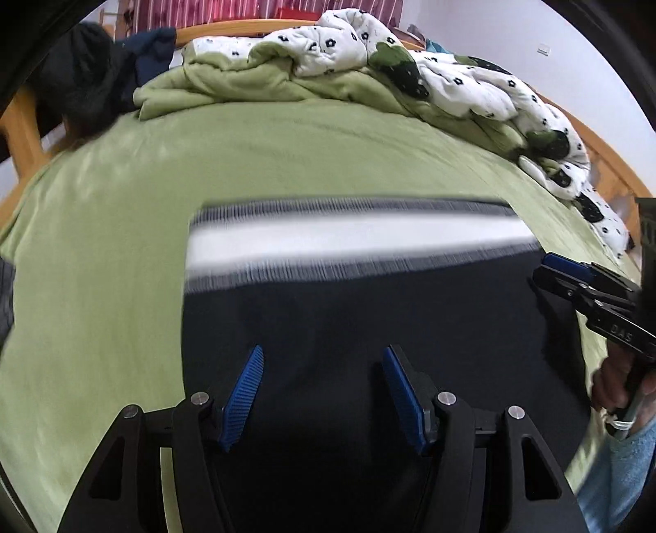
So how far away from us is the spot at (337,144) in this picture?
34.7 centimeters, roughly.

Let me check the distance from the spot at (271,94) to the spot at (462,159).
My estimate is 45.5 centimeters.

How far is the spot at (350,490) away from the spot at (211,415)?
~7.2 centimeters

Would the spot at (350,490) be farther from the viewpoint than the spot at (462,159)? Yes or no?
no

i need the depth for the spot at (300,367)
Around 11.4 centimeters.

How far off is the spot at (211,415) from whoever took this picture?
Roughly 6.6 centimeters.

